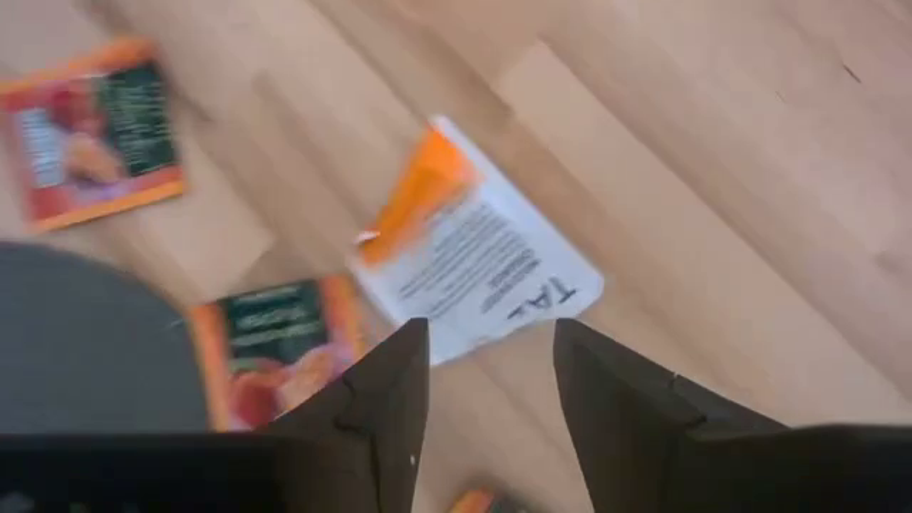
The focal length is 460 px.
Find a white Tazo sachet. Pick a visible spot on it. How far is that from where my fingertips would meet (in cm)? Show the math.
Where the fingertips would meet: at (496, 337), depth ≈ 10.9 cm
White Tazo sachet: at (463, 262), depth ≈ 15.8 cm
Ahead = object depth − fingertip depth = 15.8 − 10.9 = 4.9 cm
Right of the fingertips ≈ -0.6 cm
Down from the fingertips ≈ -1.7 cm
Total distance = √(ahead² + right² + down²) = √(4.9² + (-0.6)² + (-1.7)²) = 5.2 cm
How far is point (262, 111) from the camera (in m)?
0.18
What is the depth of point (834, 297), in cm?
14.3
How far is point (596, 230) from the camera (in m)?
0.15
